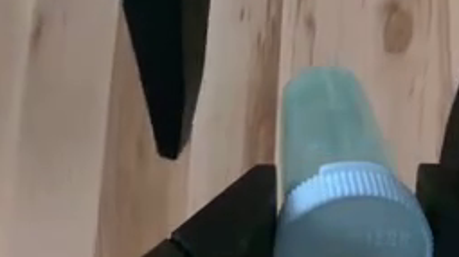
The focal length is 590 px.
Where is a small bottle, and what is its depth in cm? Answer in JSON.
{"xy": [355, 238], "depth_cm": 8.9}
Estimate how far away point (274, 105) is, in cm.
30.9
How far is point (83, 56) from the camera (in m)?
0.303
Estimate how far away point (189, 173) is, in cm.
30.1
